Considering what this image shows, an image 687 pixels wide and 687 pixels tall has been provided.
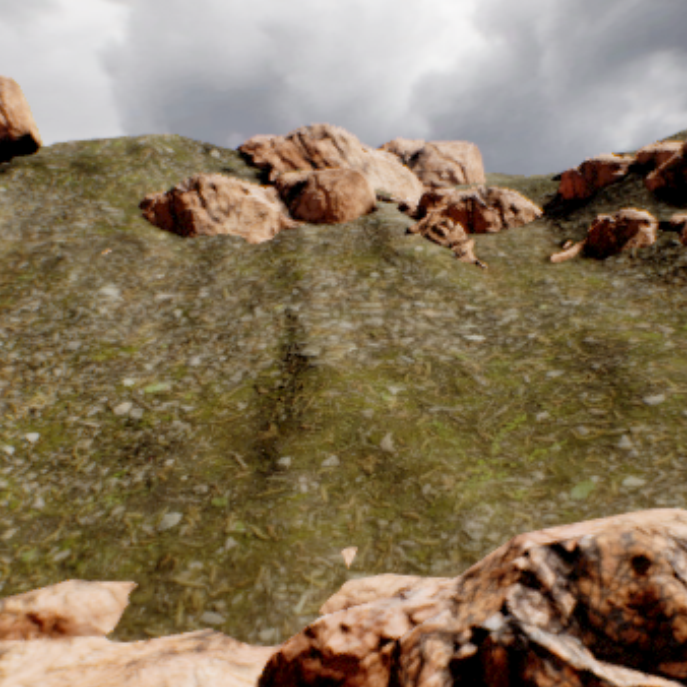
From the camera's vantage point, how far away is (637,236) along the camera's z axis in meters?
54.0

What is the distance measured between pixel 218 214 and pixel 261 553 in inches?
1917

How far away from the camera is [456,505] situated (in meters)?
30.7

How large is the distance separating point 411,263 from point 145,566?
3550cm

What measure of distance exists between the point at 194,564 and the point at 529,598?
712 inches

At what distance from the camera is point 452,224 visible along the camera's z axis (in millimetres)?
62999

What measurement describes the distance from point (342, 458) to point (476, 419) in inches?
322

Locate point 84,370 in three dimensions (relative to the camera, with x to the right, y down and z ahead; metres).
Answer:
(-18.67, 2.17, 50.07)

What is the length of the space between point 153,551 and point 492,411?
65.3 ft

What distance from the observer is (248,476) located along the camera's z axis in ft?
118

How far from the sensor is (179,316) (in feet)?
184

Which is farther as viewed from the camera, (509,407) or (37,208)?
(37,208)

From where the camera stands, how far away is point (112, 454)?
41.4 meters

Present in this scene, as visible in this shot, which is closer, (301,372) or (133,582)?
(133,582)

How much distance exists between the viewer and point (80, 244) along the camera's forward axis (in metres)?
68.7

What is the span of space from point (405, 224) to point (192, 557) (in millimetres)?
43787

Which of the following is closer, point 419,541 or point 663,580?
point 663,580

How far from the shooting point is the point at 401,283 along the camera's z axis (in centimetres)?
5538

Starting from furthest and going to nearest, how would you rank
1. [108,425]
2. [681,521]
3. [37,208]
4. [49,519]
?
[37,208] > [108,425] > [49,519] > [681,521]

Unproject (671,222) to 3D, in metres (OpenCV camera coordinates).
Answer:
(27.63, -10.10, 52.41)

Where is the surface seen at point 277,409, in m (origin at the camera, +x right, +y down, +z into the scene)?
(-3.95, 4.24, 41.35)

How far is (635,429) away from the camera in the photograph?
3255cm

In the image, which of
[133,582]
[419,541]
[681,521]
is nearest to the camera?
[681,521]
